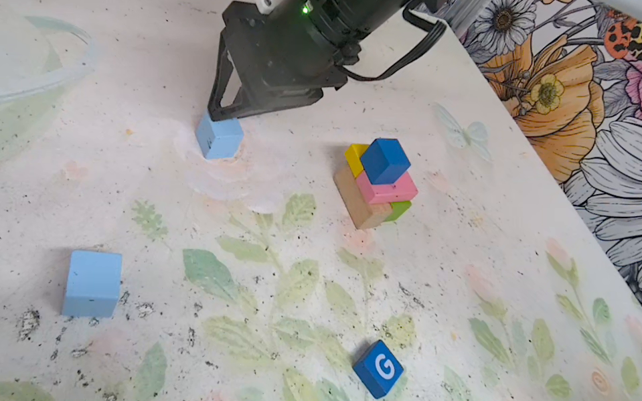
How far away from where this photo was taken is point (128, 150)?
369mm

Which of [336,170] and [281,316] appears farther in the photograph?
[336,170]

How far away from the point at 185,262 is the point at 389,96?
39.3 cm

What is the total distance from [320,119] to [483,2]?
581mm

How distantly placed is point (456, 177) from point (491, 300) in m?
0.166

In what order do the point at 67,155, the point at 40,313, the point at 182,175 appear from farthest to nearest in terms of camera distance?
the point at 182,175 > the point at 67,155 > the point at 40,313

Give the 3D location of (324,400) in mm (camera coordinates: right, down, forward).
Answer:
(1, 139, 342)

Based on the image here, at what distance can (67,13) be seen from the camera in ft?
1.362

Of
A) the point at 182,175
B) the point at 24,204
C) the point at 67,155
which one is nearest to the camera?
the point at 24,204

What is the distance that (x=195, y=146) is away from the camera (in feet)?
1.341

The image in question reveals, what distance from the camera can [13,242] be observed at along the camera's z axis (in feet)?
0.942

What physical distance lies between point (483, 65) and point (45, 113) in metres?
0.823

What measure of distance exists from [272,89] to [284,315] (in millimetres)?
166

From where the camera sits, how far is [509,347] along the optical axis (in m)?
0.478

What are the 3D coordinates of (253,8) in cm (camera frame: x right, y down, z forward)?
(-5.0, -13.0, 32.1)

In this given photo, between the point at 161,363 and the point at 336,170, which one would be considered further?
the point at 336,170

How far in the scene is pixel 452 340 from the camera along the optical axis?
441mm

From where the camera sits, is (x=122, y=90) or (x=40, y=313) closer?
(x=40, y=313)

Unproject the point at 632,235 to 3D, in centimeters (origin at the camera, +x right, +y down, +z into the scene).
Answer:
(48.2, 5.0, 73.8)

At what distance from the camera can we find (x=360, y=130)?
1.815ft

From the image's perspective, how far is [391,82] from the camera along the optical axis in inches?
25.91

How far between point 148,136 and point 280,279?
16.4 centimetres

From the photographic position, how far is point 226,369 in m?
0.316
